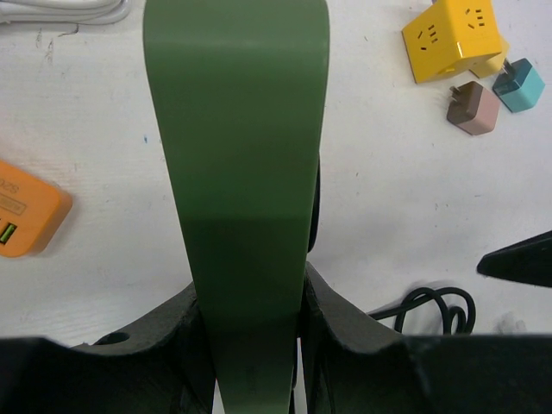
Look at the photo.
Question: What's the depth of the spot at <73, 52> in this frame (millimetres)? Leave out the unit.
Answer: 241

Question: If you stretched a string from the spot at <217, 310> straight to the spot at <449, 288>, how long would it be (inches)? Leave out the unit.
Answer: 12.5

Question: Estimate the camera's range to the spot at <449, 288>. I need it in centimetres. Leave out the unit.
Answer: 33.9

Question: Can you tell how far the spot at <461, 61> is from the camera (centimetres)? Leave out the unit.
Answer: 30.7

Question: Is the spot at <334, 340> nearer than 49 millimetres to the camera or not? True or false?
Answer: False

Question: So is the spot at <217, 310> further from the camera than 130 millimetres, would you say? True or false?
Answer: False

